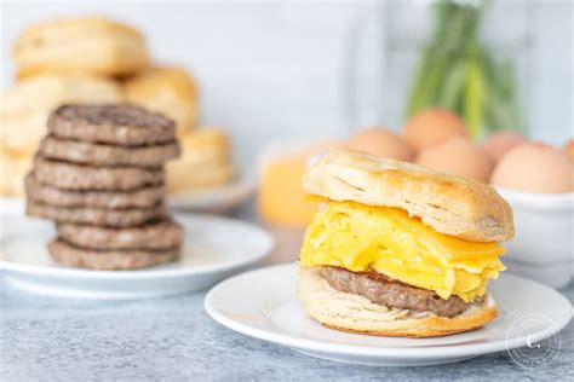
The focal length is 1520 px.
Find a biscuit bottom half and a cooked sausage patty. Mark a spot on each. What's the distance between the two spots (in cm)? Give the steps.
Biscuit bottom half: at (380, 314), depth ≈ 61.3 cm
Cooked sausage patty: at (391, 291), depth ≈ 61.1 cm
Offset across the image ≈ 1.0 cm
Depth offset = 61.3 − 61.1 = 0.2 cm
Straight-line distance = √(offset across the image² + depth offset²) = √(1.0² + 0.2²) = 1.0 cm
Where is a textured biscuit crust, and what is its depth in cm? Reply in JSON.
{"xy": [414, 194], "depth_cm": 60.0}
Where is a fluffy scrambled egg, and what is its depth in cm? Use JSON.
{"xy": [399, 250], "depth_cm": 61.1}
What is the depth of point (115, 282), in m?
0.720
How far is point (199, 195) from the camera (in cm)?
91.1
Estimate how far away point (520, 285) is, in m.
0.692
